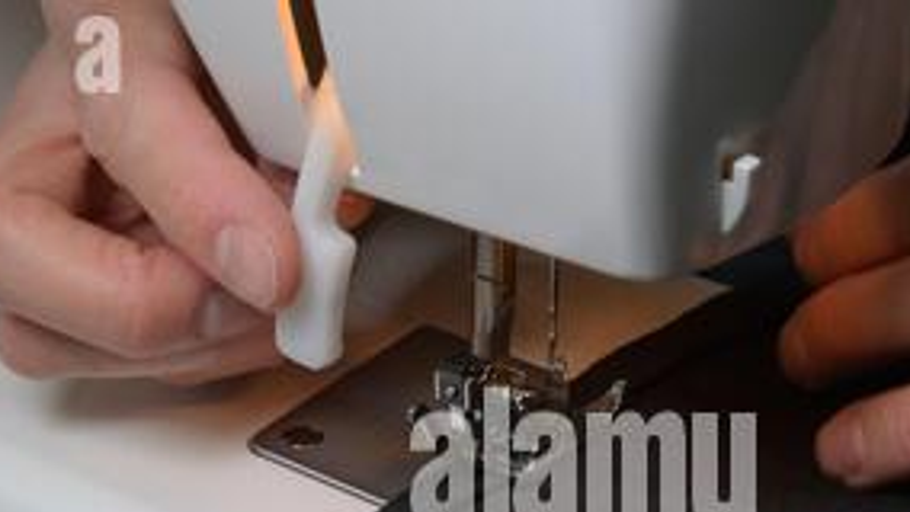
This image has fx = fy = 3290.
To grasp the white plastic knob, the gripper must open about 1.1 centimeters.
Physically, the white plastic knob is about 5.5 centimeters in length.
